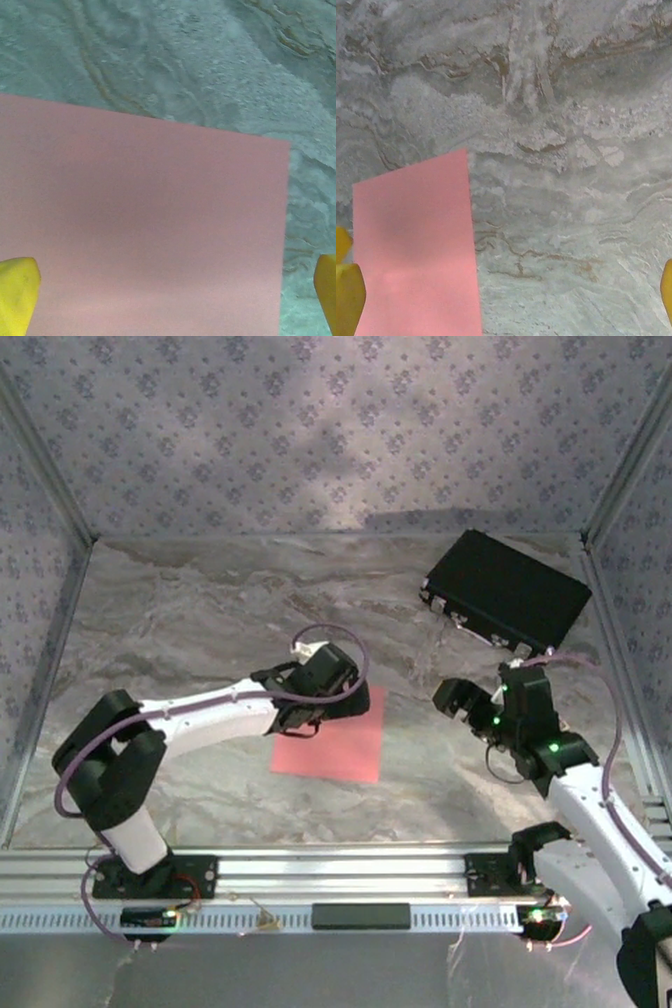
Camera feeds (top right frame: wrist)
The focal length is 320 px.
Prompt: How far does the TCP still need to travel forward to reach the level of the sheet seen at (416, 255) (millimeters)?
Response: roughly 159 mm

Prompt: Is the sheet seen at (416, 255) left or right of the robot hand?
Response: left

